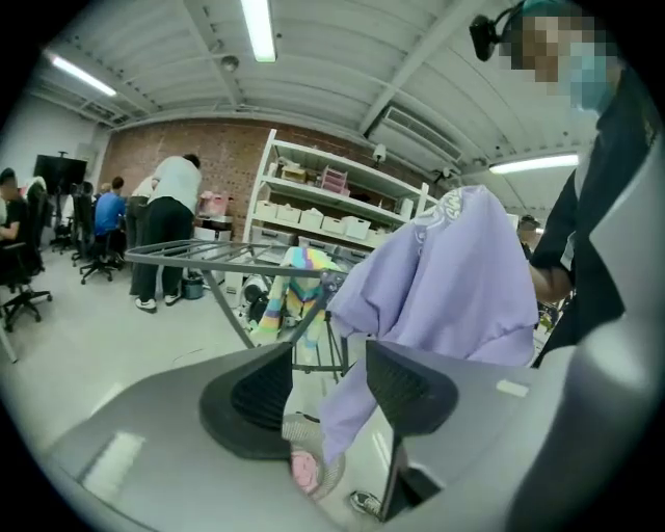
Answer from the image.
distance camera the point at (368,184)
The depth is 206.5 cm.
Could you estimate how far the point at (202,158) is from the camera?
Somewhere near 169.7 cm.
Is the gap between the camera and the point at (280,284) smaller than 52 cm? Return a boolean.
True
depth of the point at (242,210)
The camera is 203.1 cm from the point at (242,210).
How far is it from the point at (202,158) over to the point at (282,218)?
About 183.8 cm, straight-line.
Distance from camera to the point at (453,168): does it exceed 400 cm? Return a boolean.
False
